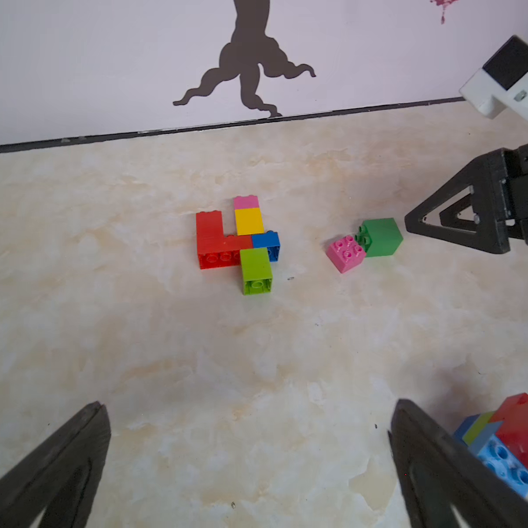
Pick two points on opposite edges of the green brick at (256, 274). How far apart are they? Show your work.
Real span ≈ 4.8 cm
Edge pixels: (254, 248), (258, 293)
Span in the image = sqrt((258 - 254)^2 + (293 - 248)^2) = 45 px
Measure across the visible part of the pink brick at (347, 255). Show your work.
Real span ≈ 3.5 cm
Edge pixels: (336, 241), (355, 266)
Span in the image = sqrt((355 - 336)^2 + (266 - 241)^2) = 31 px
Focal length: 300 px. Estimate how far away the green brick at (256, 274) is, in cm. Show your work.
Distance = focal length * real span / span in the image = 300 * 4.8 / 45 = 32.0 cm
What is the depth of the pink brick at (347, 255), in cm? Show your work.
Distance = focal length * real span / span in the image = 300 * 3.5 / 31 = 33.9 cm
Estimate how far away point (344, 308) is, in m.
0.332
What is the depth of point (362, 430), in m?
0.269
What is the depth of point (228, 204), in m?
0.413
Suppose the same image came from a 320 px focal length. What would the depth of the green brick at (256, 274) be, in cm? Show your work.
Distance = focal length * real span / span in the image = 320 * 4.8 / 45 = 34.1 cm
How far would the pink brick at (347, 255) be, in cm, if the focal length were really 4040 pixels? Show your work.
Distance = focal length * real span / span in the image = 4040 * 3.5 / 31 = 456.1 cm
